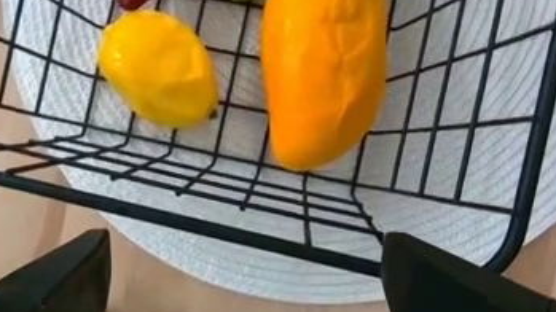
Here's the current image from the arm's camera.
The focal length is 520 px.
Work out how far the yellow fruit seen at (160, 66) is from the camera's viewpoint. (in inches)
9.6
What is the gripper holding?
The gripper doesn't appear to be holding anything.
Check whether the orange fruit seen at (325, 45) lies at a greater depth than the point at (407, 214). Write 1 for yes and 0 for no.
0
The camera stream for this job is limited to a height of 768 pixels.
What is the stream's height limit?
The stream's height limit is 768 pixels.
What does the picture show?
A black wire basket on a round white woven mat holds a yellow lemon-like fruit, a larger orange fruit-like item and part of a dark red item, with dark gripper fingers at the lower edge.
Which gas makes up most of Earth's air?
Nitrogen makes up most of Earth's air.
